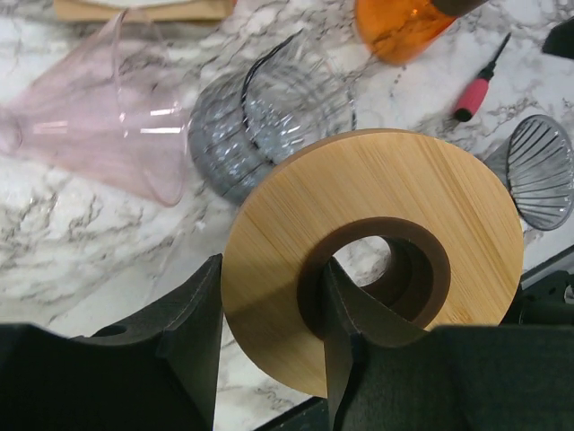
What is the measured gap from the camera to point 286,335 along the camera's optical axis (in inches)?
5.40

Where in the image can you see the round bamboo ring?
[376, 180]

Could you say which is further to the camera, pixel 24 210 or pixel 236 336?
pixel 24 210

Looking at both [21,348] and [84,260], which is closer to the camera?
[21,348]

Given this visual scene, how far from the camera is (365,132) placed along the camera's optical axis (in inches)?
4.68

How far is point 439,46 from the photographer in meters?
0.391

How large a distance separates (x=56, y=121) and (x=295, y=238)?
0.210 m

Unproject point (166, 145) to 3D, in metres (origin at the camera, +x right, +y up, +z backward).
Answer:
(-0.094, 0.057, -0.267)

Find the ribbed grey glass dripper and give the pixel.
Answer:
(259, 118)

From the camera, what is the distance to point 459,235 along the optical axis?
5.13 inches

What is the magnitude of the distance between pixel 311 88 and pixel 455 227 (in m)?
0.129

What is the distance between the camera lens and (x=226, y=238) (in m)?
0.285

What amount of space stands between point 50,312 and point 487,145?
46.6 cm

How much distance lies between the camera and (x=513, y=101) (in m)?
0.443

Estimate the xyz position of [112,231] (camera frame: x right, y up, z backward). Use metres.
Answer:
(-0.127, -0.008, -0.250)

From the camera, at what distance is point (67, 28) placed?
0.790 feet

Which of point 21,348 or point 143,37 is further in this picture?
point 143,37

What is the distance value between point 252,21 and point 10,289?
0.889ft

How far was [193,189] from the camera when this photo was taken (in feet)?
0.901
